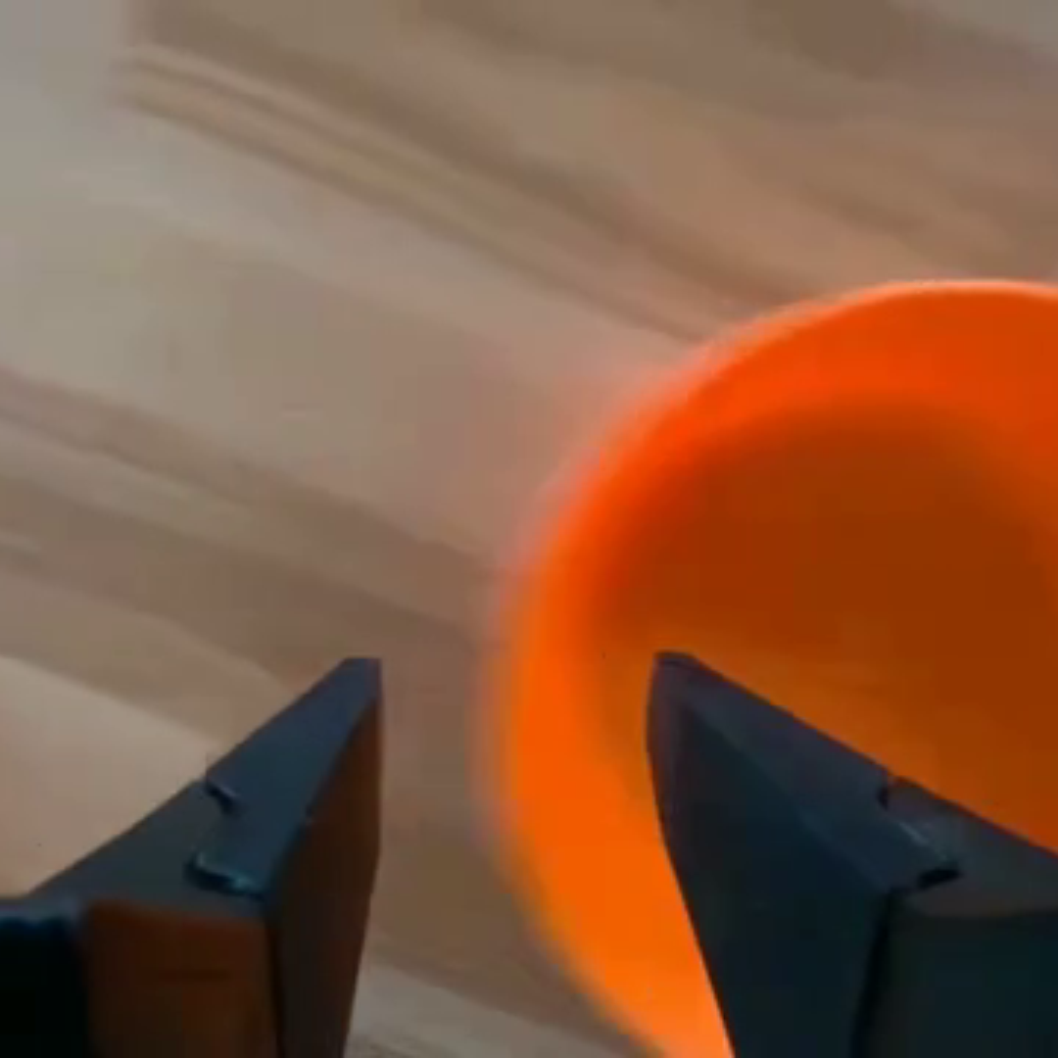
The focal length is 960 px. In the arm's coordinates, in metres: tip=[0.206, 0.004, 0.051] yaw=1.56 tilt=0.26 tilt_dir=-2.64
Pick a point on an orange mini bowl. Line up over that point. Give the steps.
Orange mini bowl: pixel (968, 515)
Spot straight below the gripper: (539, 592)
Offset right in the picture ≈ 0.073 m
Offset up in the picture ≈ 0.014 m
Picture right, in the arm's axes = (cos(yaw), sin(yaw)) = (cos(1.56), sin(1.56)) = (0.011, 1.000)
Picture up, in the arm's axes = (-sin(yaw), cos(yaw)) = (-1.000, 0.011)
Move = offset right × picture right + offset up × picture up = 0.073 × (0.011, 1.000) + 0.014 × (-1.000, 0.011) = (-0.013, 0.073) m
Target = tip + move = (0.206, 0.004) + (-0.013, 0.073) = (0.193, 0.077) m
Length of the move = √((-0.013)² + 0.073²) = 0.074 m
Already lined up (within 0.02 m)? 0.074 ≥ 0.02, so no
